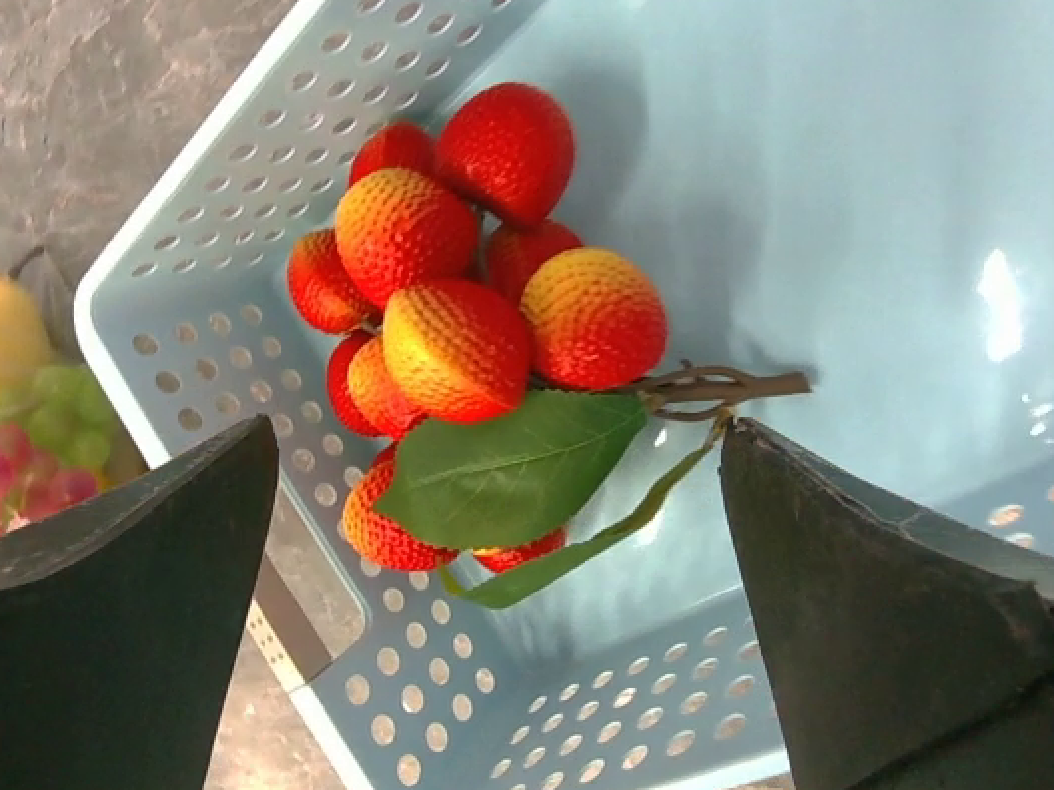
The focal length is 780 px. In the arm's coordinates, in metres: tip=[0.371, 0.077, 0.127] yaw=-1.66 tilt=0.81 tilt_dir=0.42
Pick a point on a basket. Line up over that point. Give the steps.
Basket: at (849, 78)
Going straight down, the gripper lands at: (584, 373)
Offset right in the image ≈ 0.051 m
Offset up in the image ≈ 0.074 m
Image right, in the arm's axes = (cos(yaw), sin(yaw)) = (cos(-1.66), sin(-1.66)) = (-0.089, -0.996)
Image up, in the arm's axes = (-sin(yaw), cos(yaw)) = (0.996, -0.089)
Move = offset right × image right + offset up × image up = 0.051 × (-0.089, -0.996) + 0.074 × (0.996, -0.089) = (0.069, -0.057) m
Goal = tip + move = (0.371, 0.077) + (0.069, -0.057) = (0.440, 0.020) m
Length of the move = √(0.069² + (-0.057)²) = 0.089 m
Lined up before the move (within 0.02 m)? 0.089 ≥ 0.02, so no
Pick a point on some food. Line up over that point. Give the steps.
Food: at (458, 346)
Going straight down, the gripper lands at: (584, 373)
Offset right in the image ≈ -0.023 m
Offset up in the image ≈ 0.009 m
Image right, in the arm's axes = (cos(yaw), sin(yaw)) = (cos(-1.66), sin(-1.66)) = (-0.089, -0.996)
Image up, in the arm's axes = (-sin(yaw), cos(yaw)) = (0.996, -0.089)
Move = offset right × image right + offset up × image up = -0.023 × (-0.089, -0.996) + 0.009 × (0.996, -0.089) = (0.011, 0.022) m
Goal = tip + move = (0.371, 0.077) + (0.011, 0.022) = (0.382, 0.099) m
Length of the move = √(0.011² + 0.022²) = 0.025 m
Lined up before the move (within 0.02 m)? 0.025 ≥ 0.02, so no
